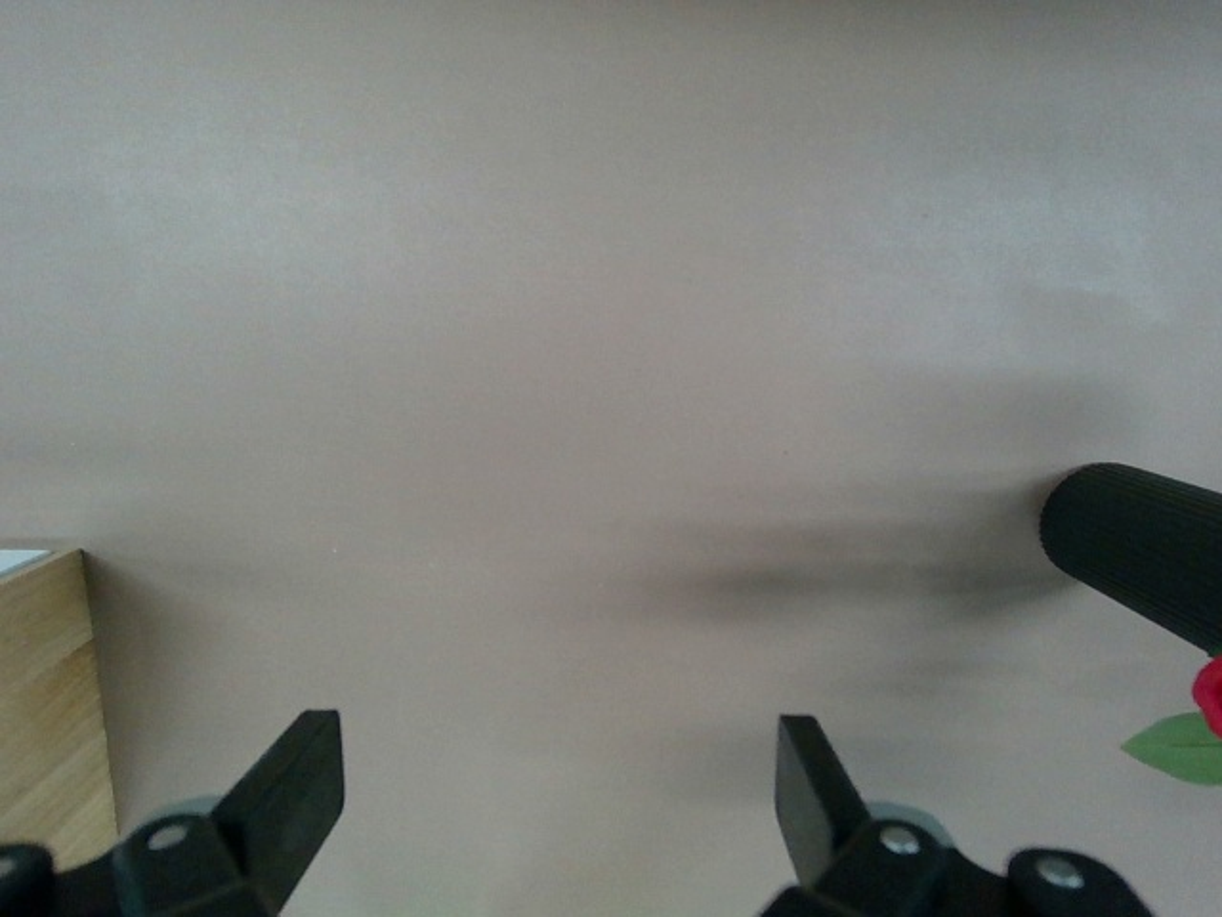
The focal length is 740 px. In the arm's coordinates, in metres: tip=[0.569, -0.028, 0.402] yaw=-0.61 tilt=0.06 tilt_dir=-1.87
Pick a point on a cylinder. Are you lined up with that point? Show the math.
Cylinder: at (1137, 545)
Where the gripper would land: (586, 448)
Offset right in the image ≈ 0.346 m
Offset up in the image ≈ -0.048 m
Image right, in the arm's axes = (cos(yaw), sin(yaw)) = (cos(-0.61), sin(-0.61)) = (0.820, -0.573)
Image up, in the arm's axes = (-sin(yaw), cos(yaw)) = (0.573, 0.820)
Move = offset right × image right + offset up × image up = 0.346 × (0.820, -0.573) + (-0.048) × (0.573, 0.820) = (0.256, -0.238) m
New position = tip + move = (0.569, -0.028) + (0.256, -0.238) = (0.825, -0.266) m
Length of the move = √(0.256² + (-0.238)²) = 0.350 m
Lined up (within 0.02 m)? 0.350 ≥ 0.02, so no
